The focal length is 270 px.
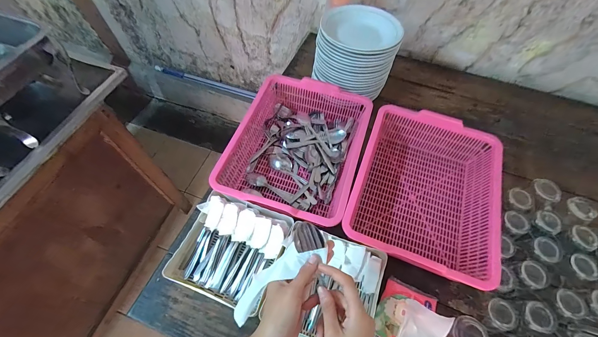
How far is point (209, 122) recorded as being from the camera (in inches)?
73.28

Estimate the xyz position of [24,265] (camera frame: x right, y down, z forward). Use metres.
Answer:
(-0.704, 0.248, 0.681)

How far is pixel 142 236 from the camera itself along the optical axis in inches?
43.94

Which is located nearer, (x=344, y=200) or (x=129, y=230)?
(x=344, y=200)

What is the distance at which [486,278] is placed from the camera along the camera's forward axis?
20.57 inches

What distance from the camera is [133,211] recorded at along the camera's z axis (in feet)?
3.287

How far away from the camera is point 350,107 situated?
0.780m

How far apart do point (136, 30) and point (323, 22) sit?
1.510m

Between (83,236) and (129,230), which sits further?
(129,230)

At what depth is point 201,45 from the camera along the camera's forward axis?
154.9 centimetres

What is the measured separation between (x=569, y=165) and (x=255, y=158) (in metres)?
0.918

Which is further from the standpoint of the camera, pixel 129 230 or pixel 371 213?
pixel 129 230

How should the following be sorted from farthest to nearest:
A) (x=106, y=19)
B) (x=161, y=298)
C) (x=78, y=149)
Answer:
(x=106, y=19) → (x=78, y=149) → (x=161, y=298)

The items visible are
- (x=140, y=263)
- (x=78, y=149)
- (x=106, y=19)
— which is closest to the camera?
(x=78, y=149)

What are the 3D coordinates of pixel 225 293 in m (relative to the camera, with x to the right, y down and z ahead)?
(-0.159, 0.269, 0.574)

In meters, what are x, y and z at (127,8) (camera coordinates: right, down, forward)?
(-1.016, -0.942, 1.573)

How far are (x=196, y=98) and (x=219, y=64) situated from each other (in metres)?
0.363

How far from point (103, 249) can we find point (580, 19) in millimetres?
1644

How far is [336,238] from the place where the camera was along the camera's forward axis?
59.3 cm

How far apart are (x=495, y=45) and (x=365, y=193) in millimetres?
729

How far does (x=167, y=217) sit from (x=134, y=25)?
1.256 m

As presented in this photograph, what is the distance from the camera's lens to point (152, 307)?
1.858 feet

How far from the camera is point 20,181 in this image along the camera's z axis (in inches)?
25.08
